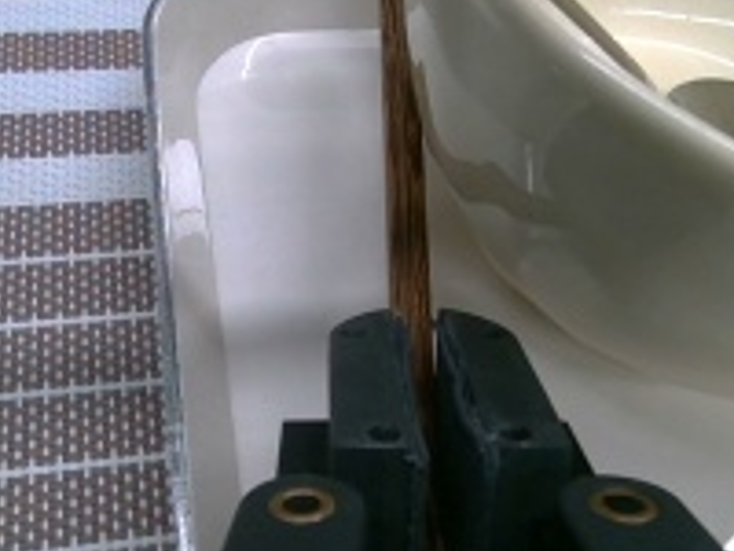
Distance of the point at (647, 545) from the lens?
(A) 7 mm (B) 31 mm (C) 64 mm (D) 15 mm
(C)

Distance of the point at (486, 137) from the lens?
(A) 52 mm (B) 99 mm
(B)

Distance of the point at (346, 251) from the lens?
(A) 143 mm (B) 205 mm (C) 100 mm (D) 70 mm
(A)

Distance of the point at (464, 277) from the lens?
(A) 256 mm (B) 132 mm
(B)

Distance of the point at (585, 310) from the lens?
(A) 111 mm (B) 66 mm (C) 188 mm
(A)

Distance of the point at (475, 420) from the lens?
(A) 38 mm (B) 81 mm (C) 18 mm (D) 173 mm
(B)

